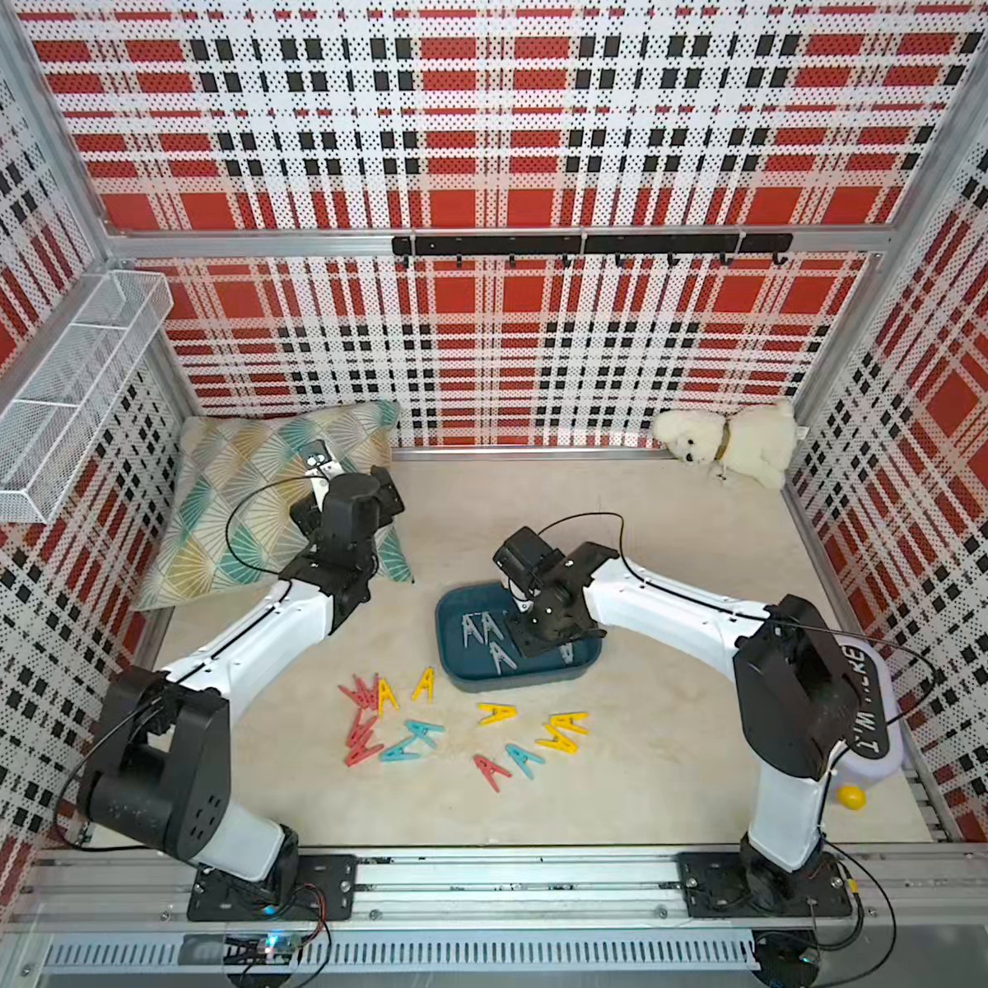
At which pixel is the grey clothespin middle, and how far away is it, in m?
(500, 657), 0.944 m
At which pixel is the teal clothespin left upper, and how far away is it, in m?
(421, 729), 0.876 m
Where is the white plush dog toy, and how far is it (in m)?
(757, 444), 1.160 m
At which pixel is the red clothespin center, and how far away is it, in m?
(487, 766), 0.842 m
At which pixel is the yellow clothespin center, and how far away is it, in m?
(498, 712), 0.890 m
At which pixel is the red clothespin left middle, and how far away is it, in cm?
(358, 732), 86.9 cm
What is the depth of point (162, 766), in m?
0.464
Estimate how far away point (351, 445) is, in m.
1.042
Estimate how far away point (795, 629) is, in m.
0.529
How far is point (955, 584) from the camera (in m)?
0.839
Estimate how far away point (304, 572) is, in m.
0.645
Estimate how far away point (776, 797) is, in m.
0.578
